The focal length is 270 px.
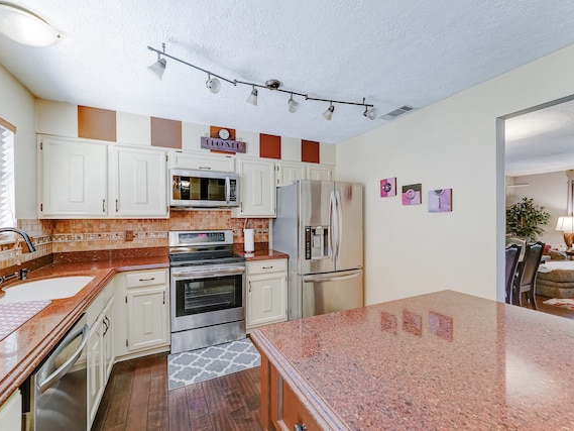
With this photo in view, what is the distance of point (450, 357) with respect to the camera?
837 millimetres

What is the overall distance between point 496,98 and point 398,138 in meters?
0.91

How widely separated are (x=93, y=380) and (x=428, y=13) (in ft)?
9.11

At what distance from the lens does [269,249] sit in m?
3.46

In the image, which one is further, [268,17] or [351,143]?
[351,143]

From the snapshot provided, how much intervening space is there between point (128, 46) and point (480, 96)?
255 cm

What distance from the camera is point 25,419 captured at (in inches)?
33.4

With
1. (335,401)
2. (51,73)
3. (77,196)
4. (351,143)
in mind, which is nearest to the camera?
(335,401)

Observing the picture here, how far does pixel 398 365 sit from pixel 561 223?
25.5 feet

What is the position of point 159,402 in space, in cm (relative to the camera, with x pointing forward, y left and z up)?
(189, 91, -134)

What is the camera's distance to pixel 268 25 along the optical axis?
1.46 m

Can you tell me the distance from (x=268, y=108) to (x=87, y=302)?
81.8 inches

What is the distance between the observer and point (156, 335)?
2466 mm

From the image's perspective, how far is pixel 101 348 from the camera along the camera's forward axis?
70.3 inches

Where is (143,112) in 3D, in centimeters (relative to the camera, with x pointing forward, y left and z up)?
(263, 143, 102)

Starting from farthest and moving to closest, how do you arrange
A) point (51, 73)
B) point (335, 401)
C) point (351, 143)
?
point (351, 143)
point (51, 73)
point (335, 401)

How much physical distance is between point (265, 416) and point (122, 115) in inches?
112

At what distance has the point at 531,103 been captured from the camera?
1834 mm

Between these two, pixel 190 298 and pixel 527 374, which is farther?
pixel 190 298

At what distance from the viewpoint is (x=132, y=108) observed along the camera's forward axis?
8.29 ft

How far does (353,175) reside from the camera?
3478mm

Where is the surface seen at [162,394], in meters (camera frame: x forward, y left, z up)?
(1.98, 0.93, -1.34)

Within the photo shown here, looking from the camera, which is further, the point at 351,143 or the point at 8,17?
the point at 351,143
